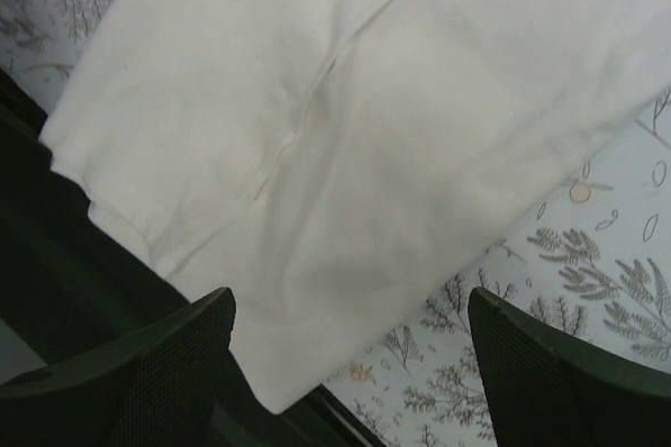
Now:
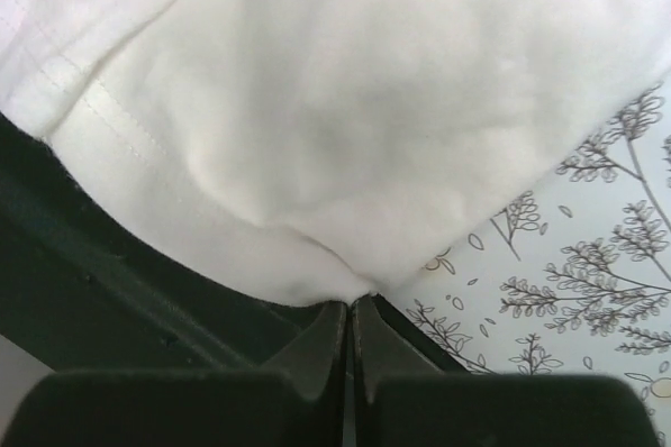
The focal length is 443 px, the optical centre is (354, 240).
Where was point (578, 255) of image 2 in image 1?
[443, 374]
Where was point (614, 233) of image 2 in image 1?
[460, 361]
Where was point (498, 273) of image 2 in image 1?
[400, 384]
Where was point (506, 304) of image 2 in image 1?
[407, 404]
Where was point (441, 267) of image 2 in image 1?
[367, 379]
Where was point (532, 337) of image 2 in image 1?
[425, 426]
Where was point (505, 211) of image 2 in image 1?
[399, 347]
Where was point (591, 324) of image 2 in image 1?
[459, 418]
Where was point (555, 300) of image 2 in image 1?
[435, 402]
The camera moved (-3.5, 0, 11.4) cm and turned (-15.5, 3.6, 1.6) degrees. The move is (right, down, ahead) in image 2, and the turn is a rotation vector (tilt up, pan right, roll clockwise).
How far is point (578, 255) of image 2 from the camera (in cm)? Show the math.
In image 1: (443, 374)
Lens distortion: small
Without the rotation = (443, 374) rotated by (15.5, -3.6, -1.6) degrees = (413, 248)
Parallax in x = 413 − 578 = -165 px
Pixels from centre = 413 − 354 = 59 px
Depth = (focal length × move right − pixels from centre × move ahead) / parallax = (443 × (-3.5) − 59 × 11.4) / (-165) = (-1550.5 − 672.6) / (-165) = -2223.1 / (-165) = 13.5 cm
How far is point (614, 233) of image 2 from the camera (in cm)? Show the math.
In image 1: (460, 361)
Lens distortion: small
Without the rotation = (460, 361) rotated by (15.5, -3.6, -1.6) degrees = (429, 235)
Parallax in x = 429 − 614 = -185 px
Pixels from centre = 429 − 354 = 75 px
Depth = (focal length × move right − pixels from centre × move ahead) / parallax = (443 × (-3.5) − 75 × 11.4) / (-185) = (-1550.5 − 855) / (-185) = -2405.5 / (-185) = 13.0 cm
